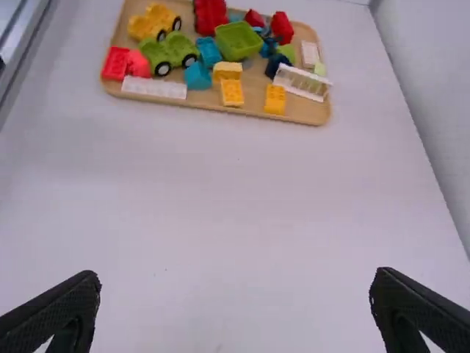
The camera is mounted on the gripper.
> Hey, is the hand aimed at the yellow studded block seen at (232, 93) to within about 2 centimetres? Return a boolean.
true
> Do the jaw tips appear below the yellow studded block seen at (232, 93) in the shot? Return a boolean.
true
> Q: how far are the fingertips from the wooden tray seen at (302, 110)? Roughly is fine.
44 centimetres
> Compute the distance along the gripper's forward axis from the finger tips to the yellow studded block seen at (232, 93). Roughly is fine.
39 centimetres
